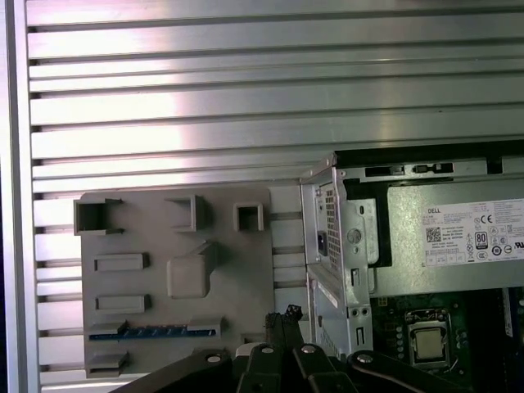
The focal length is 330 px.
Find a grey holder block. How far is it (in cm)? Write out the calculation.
Pixel: (190, 270)
Edge pixels: (167, 270), (212, 270)
Apparent span = 212 - 167 = 45 px
True span ≈ 3.3 cm
Distance = focal length × true span / apparent span = 330 × 3.3 / 45 = 24.2 cm
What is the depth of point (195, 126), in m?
0.383
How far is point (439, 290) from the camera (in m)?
0.224
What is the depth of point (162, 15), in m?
0.386
